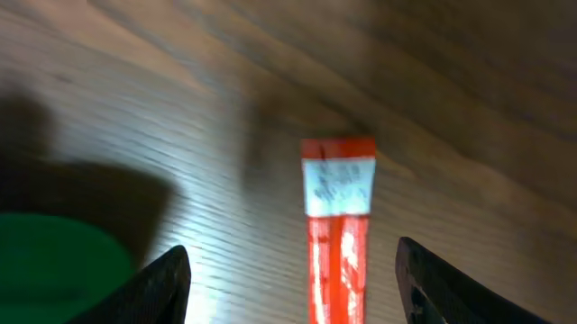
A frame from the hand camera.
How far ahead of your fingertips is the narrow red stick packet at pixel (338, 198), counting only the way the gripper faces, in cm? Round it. Roughly 4 cm.
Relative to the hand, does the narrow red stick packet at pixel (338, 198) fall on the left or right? Right, judging by the image.
